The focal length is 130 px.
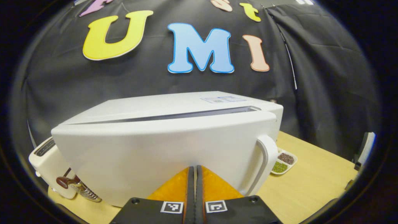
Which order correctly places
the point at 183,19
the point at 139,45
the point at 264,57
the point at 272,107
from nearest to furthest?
the point at 272,107 < the point at 139,45 < the point at 183,19 < the point at 264,57

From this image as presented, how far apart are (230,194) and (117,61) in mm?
567

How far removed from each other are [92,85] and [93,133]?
436 millimetres

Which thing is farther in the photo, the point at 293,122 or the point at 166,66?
the point at 293,122

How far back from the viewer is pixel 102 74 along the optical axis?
0.37m

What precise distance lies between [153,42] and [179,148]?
0.53 meters

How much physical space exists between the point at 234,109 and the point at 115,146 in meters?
0.18

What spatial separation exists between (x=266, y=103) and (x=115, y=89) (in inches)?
20.29

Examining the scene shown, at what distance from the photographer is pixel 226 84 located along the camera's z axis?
2.045ft

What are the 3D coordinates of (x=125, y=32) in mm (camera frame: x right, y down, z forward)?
(-325, -412, 371)

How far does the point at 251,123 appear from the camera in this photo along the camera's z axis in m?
0.14

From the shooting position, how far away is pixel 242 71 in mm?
651

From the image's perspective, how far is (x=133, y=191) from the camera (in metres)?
0.13

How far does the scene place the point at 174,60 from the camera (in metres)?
0.49

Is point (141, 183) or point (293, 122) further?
point (293, 122)

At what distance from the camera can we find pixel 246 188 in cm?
18.8

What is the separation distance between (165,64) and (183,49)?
122 millimetres

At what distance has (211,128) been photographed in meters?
0.13

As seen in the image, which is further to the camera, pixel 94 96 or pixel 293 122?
pixel 293 122

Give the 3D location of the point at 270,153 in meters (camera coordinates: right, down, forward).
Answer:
(0.093, 0.061, 0.131)

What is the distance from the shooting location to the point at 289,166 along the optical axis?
31.1cm

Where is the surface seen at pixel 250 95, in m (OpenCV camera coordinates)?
(0.305, -0.111, 0.689)

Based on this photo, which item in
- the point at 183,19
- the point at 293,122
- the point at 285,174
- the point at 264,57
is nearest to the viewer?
the point at 285,174
